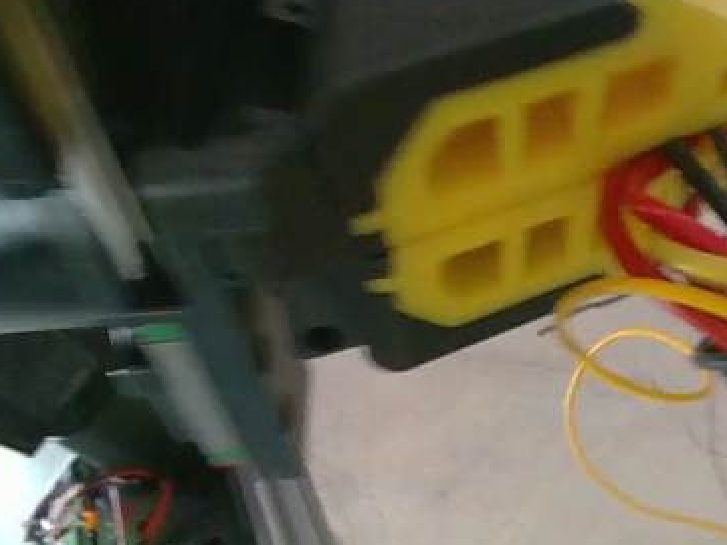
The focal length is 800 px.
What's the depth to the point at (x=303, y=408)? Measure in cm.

Somewhere near 13.5 cm.

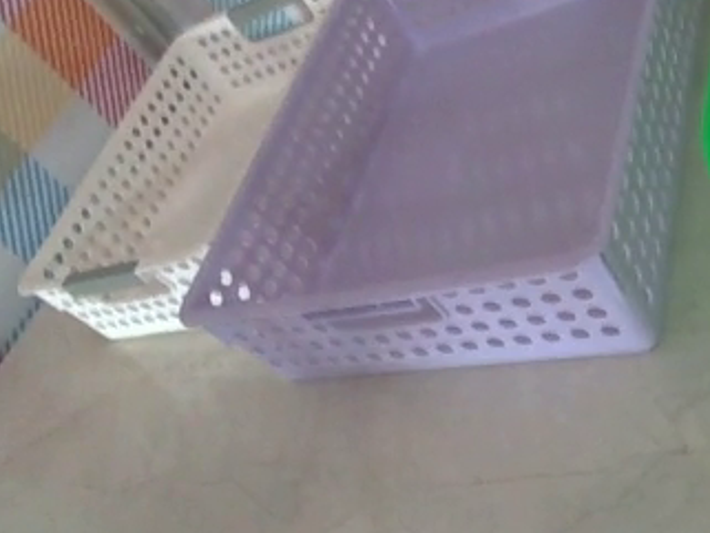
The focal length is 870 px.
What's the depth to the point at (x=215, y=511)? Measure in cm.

Somewhere near 49.5 cm.

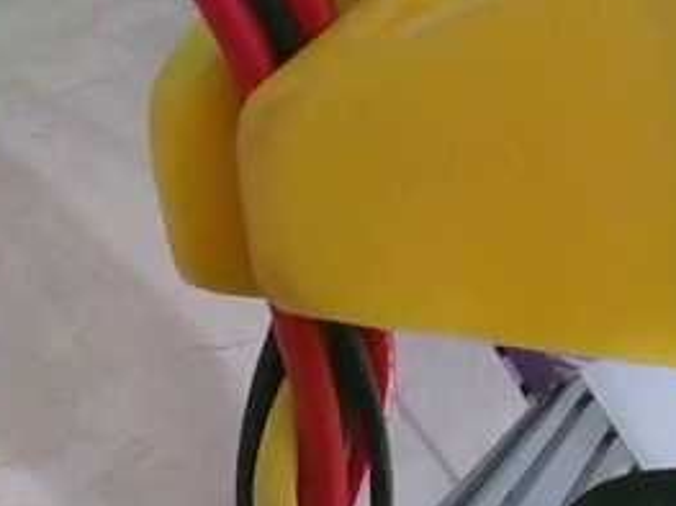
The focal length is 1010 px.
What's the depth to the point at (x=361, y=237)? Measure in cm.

Somewhere near 6.9 cm.

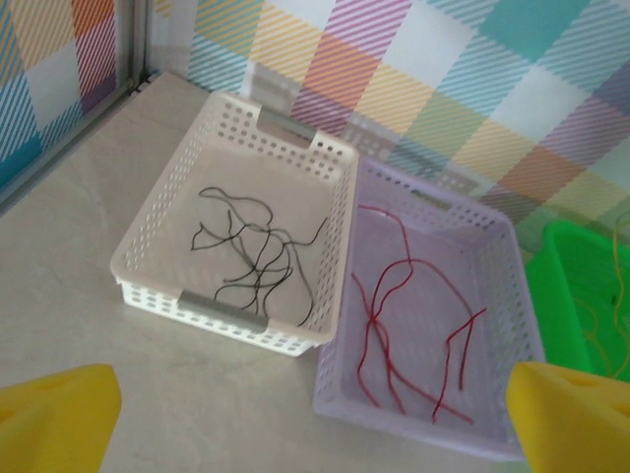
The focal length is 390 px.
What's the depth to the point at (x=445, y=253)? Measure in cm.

Somewhere near 60.0 cm.

